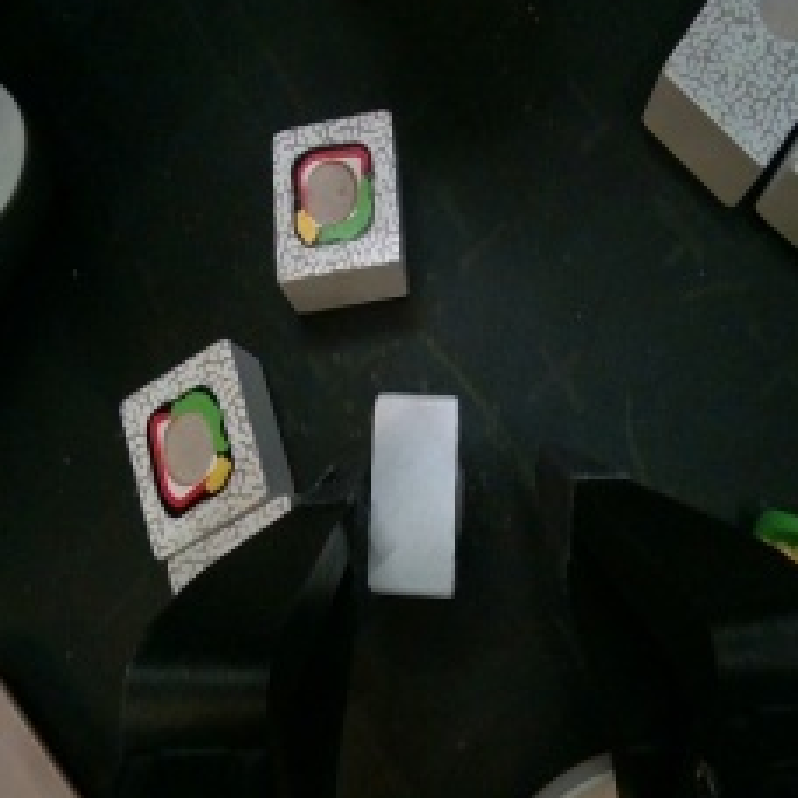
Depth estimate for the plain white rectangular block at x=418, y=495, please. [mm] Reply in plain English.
The plain white rectangular block at x=418, y=495 lies at roughly 133 mm from the camera.
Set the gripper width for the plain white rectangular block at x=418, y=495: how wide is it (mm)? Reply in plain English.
Width-wise, the plain white rectangular block at x=418, y=495 comes in at 21 mm.
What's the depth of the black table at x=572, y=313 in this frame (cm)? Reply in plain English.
In this image, the depth of the black table at x=572, y=313 is roughly 17.2 cm.
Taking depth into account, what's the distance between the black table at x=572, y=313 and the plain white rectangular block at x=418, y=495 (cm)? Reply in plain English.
The actual distance between the black table at x=572, y=313 and the plain white rectangular block at x=418, y=495 is close to 7.3 cm.
